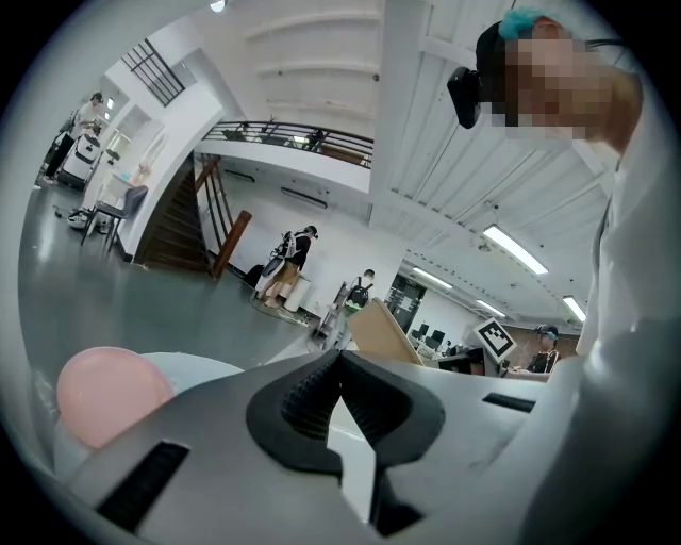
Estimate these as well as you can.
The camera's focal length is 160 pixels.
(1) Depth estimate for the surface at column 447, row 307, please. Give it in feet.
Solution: 18.4 ft from the camera.
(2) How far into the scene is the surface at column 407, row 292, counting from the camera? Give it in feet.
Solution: Somewhere near 19.4 ft.
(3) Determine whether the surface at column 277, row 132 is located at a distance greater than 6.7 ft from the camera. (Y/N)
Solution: Y.
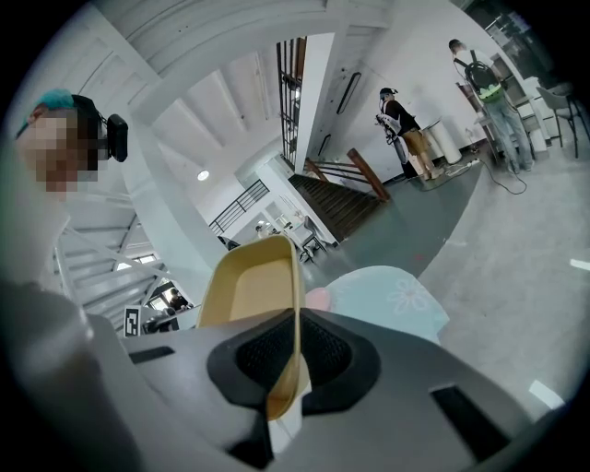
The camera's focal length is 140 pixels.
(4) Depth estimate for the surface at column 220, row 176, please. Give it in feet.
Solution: 20.8 ft from the camera.
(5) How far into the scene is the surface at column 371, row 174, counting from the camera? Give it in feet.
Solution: Somewhere near 8.4 ft.
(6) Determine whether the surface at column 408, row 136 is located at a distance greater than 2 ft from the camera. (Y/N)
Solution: Y.
